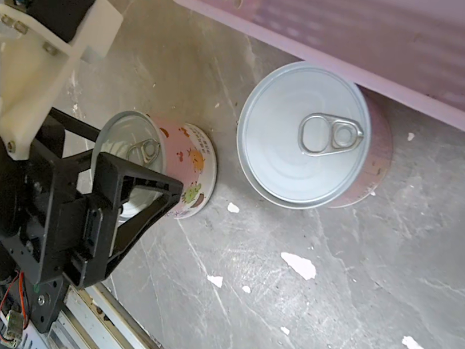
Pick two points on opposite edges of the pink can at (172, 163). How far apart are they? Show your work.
Physical span: about 9.4 cm
Edges: (108, 121), (212, 190)
Apparent span = sqrt((212 - 108)^2 + (190 - 121)^2) = 125 px
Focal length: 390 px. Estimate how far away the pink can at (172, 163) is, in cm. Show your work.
Depth = focal length * physical span / apparent span = 390 * 9.4 / 125 = 29.3 cm
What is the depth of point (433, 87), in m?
0.23
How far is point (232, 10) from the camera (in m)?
0.28
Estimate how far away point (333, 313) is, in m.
0.25
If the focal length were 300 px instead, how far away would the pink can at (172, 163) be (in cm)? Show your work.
Depth = focal length * physical span / apparent span = 300 * 9.4 / 125 = 22.6 cm
